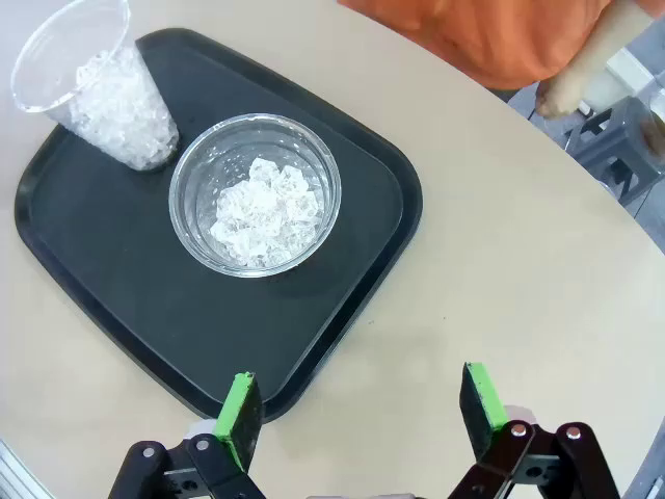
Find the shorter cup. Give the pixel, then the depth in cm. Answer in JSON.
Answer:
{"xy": [254, 198], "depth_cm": 30.2}

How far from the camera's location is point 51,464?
277 millimetres

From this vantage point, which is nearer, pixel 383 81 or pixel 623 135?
pixel 383 81

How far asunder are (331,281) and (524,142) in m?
0.214

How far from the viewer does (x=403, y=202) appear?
29.6 centimetres

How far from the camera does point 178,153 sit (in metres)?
0.317

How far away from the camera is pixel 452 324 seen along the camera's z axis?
0.915ft

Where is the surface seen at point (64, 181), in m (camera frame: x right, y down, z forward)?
(-0.272, -0.084, 0.326)

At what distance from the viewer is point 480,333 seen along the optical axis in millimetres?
276

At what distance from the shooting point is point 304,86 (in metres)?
0.322

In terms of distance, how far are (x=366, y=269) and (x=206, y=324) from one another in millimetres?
134

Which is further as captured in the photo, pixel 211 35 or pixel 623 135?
pixel 623 135

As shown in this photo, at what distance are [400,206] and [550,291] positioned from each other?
146 mm

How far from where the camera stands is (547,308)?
0.276 metres

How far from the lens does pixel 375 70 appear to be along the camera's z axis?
0.320 m

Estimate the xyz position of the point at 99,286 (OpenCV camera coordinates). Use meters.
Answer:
(-0.206, 0.023, 0.303)

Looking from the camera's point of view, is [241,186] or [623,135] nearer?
[241,186]

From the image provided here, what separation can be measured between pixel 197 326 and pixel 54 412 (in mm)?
192
